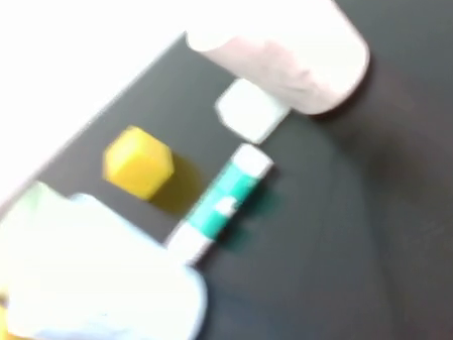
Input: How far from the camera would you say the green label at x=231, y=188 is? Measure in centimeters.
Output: 34.4 centimeters
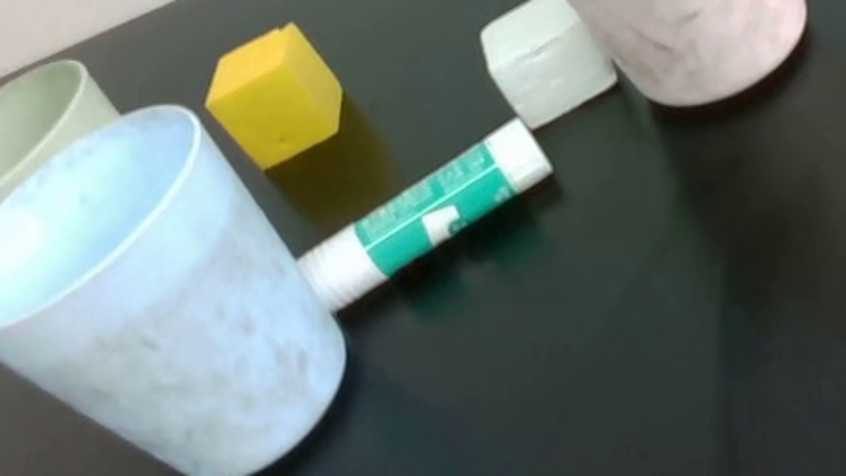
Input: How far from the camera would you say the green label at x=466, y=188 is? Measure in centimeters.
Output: 33.5 centimeters
